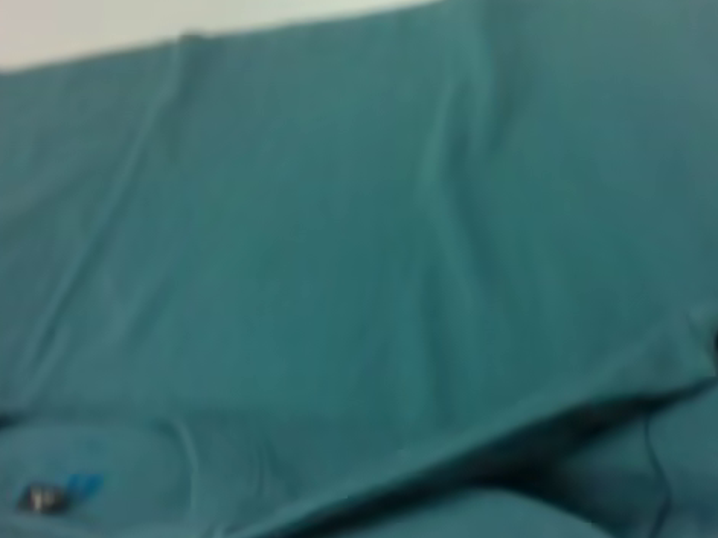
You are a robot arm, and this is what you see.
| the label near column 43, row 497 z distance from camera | 0.37 m |
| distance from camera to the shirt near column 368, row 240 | 0.40 m |
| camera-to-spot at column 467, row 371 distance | 0.34 m |
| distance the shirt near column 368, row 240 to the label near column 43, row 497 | 0.16 m |
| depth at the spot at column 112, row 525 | 0.35 m |
